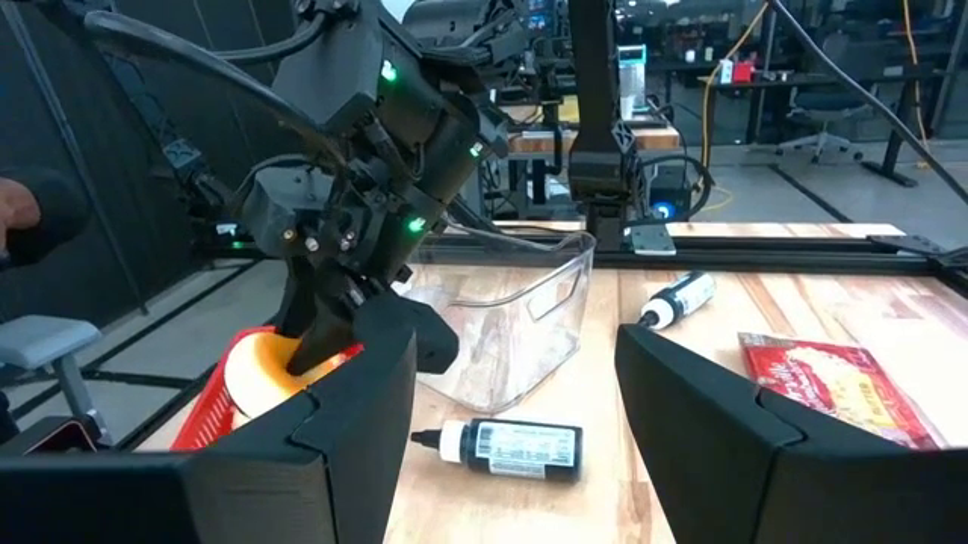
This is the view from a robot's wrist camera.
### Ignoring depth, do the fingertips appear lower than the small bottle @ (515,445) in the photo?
No

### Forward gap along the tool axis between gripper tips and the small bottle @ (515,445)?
16.5 cm

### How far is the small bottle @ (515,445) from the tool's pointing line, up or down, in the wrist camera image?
Down: 16.6 cm

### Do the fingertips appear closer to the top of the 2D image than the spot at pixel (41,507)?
Yes

